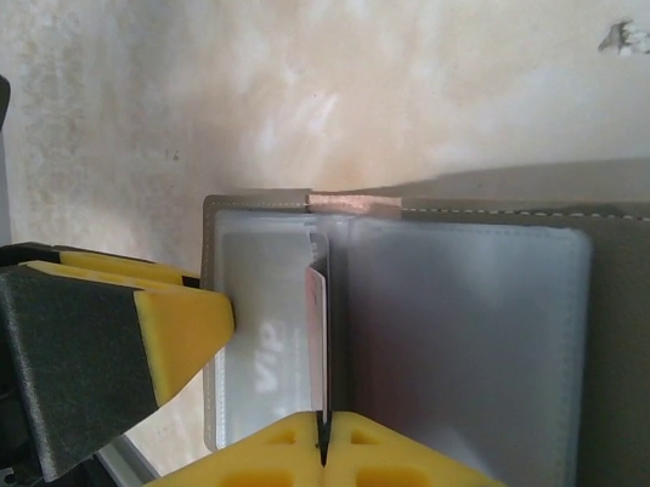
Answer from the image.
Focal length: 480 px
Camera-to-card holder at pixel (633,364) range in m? approximately 0.084 m
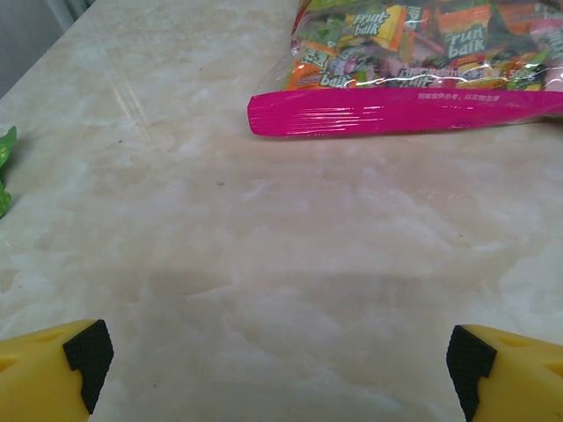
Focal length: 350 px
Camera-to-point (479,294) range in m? approximately 0.147 m
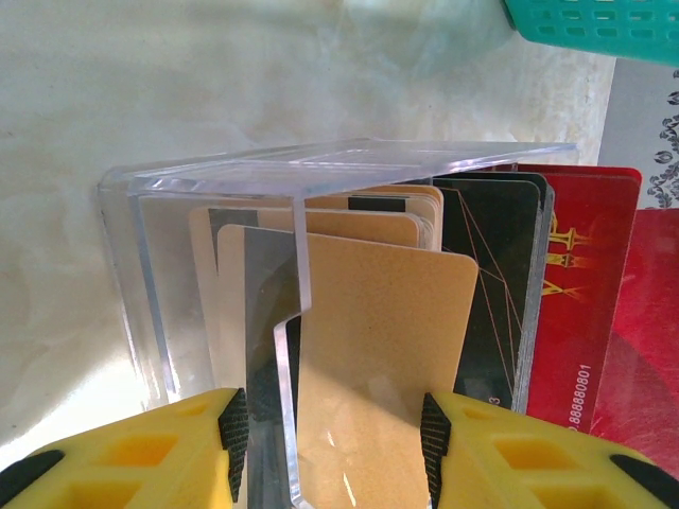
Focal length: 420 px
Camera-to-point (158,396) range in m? approximately 0.112 m
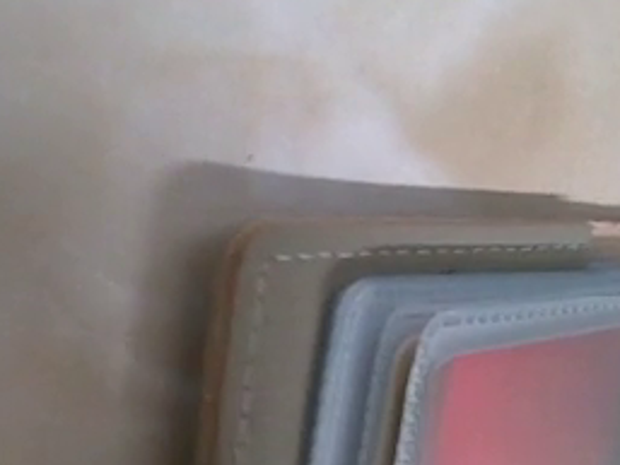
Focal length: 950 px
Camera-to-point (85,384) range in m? approximately 0.088 m
